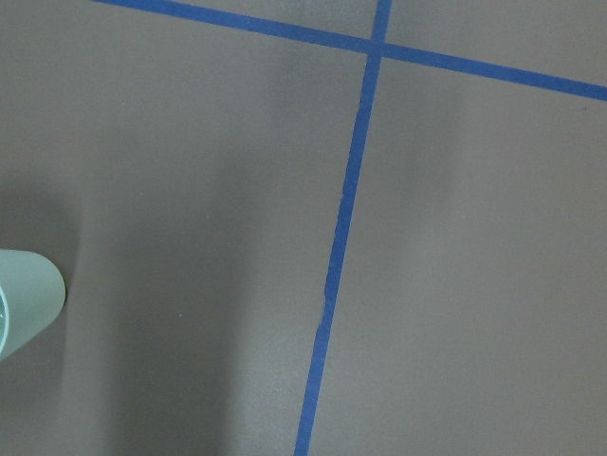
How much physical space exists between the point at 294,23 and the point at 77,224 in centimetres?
21.2

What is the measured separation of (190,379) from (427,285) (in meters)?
0.19

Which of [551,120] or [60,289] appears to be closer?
[60,289]

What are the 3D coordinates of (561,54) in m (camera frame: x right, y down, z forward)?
(0.190, -0.127, 0.322)

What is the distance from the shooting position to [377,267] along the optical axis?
12.69 inches

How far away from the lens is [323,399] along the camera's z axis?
0.32 m

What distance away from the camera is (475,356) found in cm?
32.8

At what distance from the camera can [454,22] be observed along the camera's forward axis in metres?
0.32

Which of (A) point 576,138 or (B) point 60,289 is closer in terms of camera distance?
(B) point 60,289

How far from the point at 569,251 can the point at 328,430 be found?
0.23 m

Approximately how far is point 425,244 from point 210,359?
0.18 m

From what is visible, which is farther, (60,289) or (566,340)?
(566,340)

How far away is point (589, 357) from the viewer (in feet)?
1.09

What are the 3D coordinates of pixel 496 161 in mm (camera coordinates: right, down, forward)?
(142, -48, 323)

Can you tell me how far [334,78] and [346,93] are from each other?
14 millimetres

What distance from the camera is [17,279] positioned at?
0.25m

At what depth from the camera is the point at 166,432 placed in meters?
0.32

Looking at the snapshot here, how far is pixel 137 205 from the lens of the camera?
0.31m

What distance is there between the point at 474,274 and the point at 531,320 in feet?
0.19

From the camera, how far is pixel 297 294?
0.32 m

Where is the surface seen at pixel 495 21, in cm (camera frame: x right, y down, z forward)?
(14.0, -15.0, 31.9)
